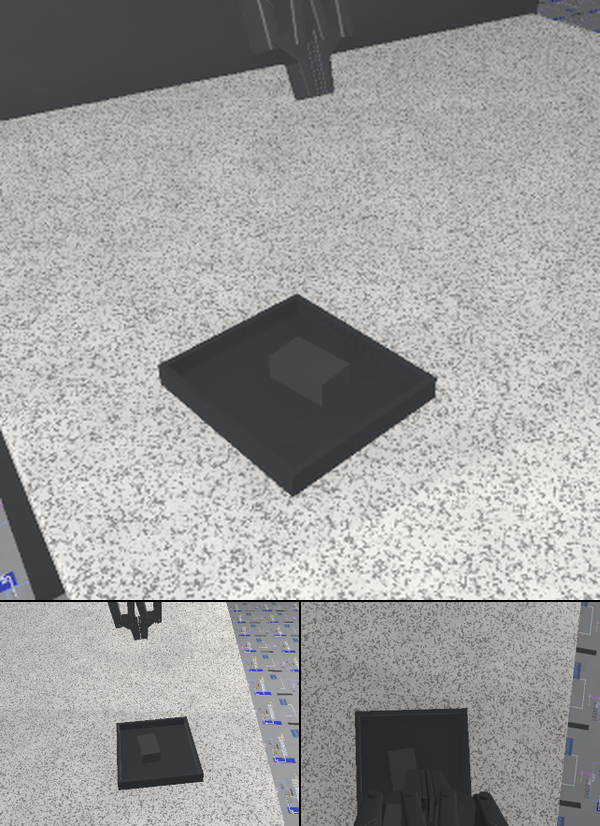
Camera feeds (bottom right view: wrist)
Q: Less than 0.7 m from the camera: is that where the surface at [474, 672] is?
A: yes
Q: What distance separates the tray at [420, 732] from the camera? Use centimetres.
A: Maybe 35.3 cm.
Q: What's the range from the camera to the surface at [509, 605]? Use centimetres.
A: Looks like 39.4 cm.
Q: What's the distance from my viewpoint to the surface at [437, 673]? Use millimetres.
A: That's 368 mm.
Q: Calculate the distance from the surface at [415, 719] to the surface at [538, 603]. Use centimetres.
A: Estimated: 20.3 cm.
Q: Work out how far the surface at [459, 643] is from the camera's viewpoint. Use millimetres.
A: About 377 mm from the camera.
